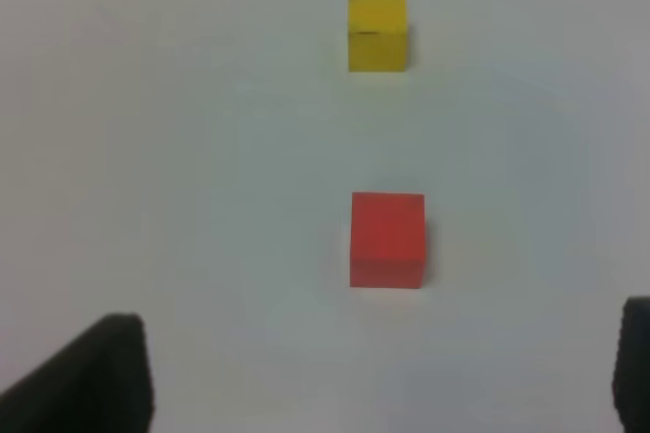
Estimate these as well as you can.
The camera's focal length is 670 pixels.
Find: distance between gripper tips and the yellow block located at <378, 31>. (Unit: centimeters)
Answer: ~35.1 cm
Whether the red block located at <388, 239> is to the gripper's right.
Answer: yes
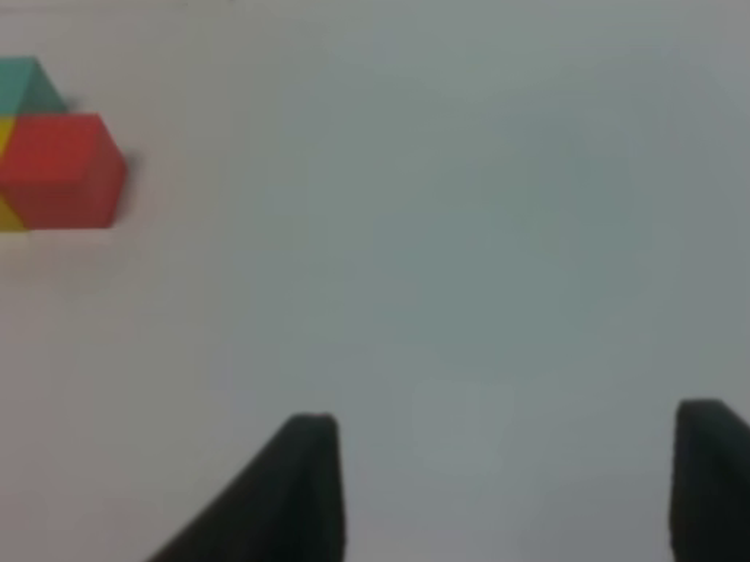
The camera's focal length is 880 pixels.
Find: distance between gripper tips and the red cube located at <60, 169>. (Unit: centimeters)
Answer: ~34.5 cm
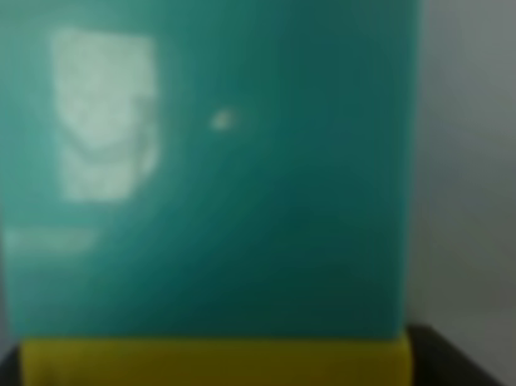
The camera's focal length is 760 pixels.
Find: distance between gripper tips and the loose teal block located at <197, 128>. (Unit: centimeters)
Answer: ~5.3 cm
